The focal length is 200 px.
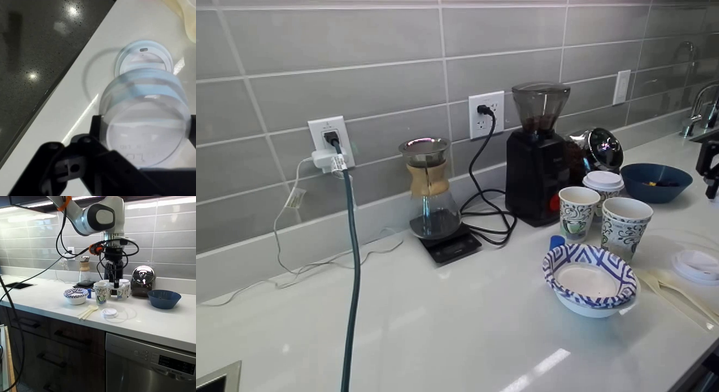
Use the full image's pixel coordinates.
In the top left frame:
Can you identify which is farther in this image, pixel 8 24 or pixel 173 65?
pixel 8 24

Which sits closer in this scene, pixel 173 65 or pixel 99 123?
pixel 99 123

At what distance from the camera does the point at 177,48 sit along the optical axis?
28.9cm

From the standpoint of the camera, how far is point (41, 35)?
3.818 ft

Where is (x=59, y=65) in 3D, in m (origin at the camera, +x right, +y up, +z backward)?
(-0.225, 0.192, -1.206)

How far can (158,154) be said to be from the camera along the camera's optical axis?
0.519 feet

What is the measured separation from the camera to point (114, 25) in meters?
0.285

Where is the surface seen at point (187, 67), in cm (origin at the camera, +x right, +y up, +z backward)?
(13.7, 4.7, -29.7)

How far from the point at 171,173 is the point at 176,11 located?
0.795 ft

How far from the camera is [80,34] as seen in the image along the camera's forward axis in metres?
1.139

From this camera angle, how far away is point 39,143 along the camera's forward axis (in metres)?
0.360

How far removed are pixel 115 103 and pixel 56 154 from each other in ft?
0.186

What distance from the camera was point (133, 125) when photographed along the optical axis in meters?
0.147

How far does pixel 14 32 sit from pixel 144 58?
1.099 m

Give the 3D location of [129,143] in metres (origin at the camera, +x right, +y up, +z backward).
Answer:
(0.024, -0.035, -0.153)

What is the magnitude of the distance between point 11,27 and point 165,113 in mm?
1229

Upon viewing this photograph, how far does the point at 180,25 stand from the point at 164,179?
25.2cm

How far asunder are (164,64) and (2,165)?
1.129ft

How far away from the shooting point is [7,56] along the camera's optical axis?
1.230 m

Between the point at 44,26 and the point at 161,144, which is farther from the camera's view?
the point at 44,26

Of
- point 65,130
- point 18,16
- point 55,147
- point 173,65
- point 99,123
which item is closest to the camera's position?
point 55,147

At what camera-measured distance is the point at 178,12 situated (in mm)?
264

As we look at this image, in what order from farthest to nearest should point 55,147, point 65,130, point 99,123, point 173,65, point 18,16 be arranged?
point 18,16, point 65,130, point 173,65, point 99,123, point 55,147
